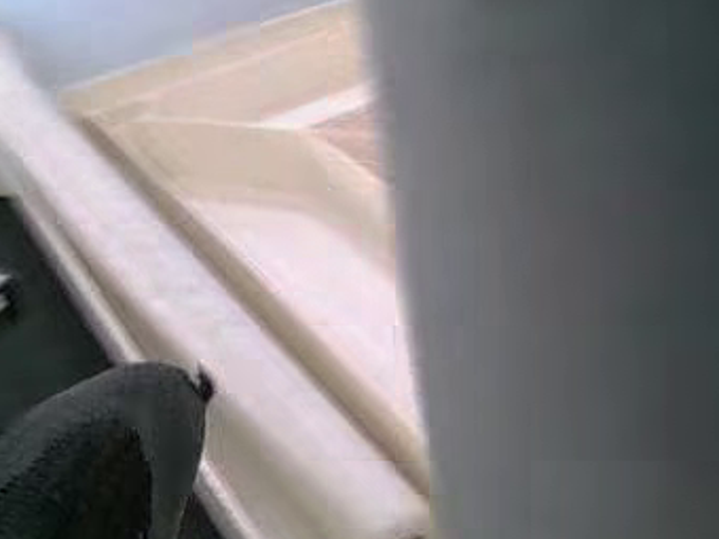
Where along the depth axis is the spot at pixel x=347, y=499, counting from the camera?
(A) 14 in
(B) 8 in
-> (B) 8 in
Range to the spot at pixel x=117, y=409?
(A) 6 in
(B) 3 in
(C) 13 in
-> (B) 3 in
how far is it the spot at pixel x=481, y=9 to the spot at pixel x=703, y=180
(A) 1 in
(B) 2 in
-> (A) 1 in
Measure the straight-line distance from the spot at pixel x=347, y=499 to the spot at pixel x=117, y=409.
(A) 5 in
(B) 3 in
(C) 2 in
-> (A) 5 in
